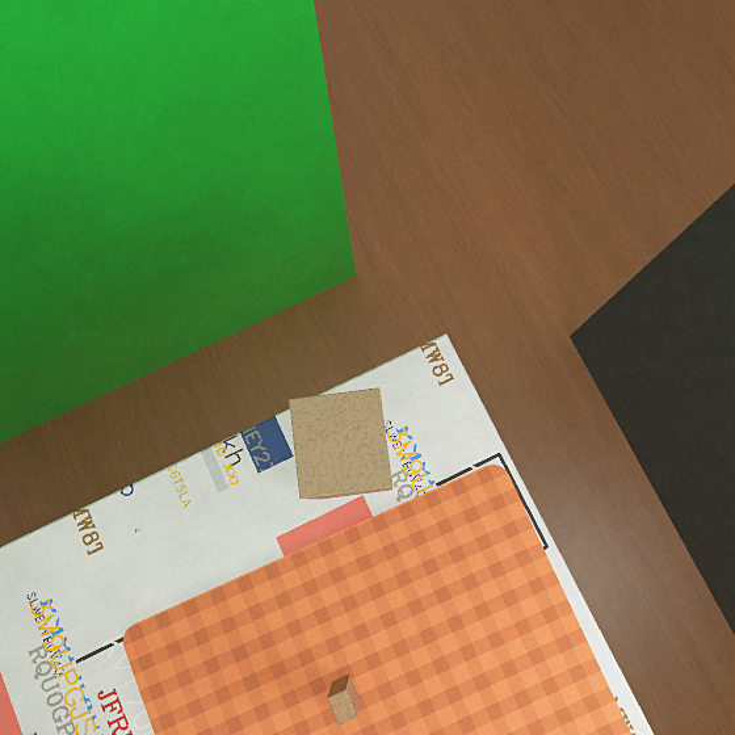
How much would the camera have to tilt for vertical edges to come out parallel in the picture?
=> 79°
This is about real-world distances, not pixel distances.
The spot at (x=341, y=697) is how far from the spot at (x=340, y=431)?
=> 212 mm
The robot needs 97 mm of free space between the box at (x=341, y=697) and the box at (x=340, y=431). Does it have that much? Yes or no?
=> Yes
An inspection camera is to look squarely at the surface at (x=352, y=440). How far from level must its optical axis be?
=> 90°
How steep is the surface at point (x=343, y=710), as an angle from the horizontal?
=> 0°
